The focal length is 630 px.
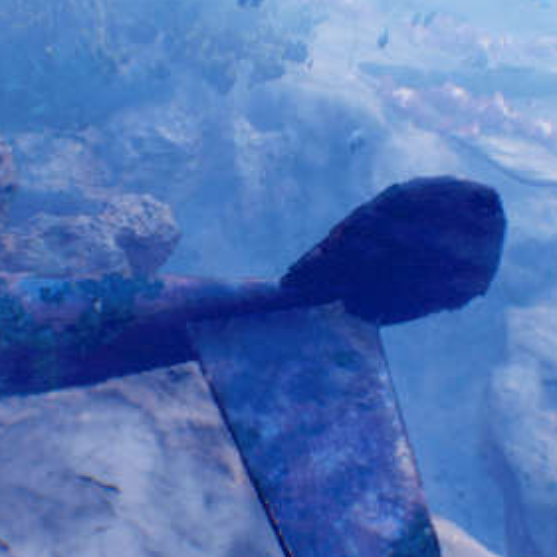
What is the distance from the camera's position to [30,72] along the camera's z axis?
1082cm

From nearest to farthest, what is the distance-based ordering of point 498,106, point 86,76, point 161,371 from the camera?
point 161,371 → point 86,76 → point 498,106

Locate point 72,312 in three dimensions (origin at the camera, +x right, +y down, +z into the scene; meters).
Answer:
(-1.62, 0.23, 5.10)

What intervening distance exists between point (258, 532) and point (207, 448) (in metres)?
0.88

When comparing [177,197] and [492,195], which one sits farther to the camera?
[177,197]

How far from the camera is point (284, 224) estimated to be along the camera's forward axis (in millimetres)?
14780

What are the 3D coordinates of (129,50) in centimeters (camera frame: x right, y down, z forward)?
(-283, -441, 1184)

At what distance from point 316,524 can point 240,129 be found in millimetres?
9543

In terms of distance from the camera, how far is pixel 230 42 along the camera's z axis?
1353 cm

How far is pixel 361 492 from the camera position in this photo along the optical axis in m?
4.47

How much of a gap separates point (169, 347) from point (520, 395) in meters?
6.78

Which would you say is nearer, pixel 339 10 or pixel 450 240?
pixel 450 240

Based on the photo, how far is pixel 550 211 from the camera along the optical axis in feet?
46.5

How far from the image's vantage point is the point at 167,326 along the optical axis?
538 cm

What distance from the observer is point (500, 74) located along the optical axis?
58.0ft

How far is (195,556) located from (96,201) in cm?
607

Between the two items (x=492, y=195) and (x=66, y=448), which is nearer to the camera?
(x=492, y=195)

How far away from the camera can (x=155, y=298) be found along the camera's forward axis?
17.2ft

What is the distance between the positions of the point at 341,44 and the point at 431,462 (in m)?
12.2

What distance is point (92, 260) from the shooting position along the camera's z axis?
698 centimetres

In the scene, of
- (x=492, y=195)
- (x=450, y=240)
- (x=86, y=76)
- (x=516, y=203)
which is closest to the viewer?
(x=492, y=195)

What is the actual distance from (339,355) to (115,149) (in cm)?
719

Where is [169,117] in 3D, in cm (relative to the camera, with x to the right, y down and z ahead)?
(-203, -307, 1172)
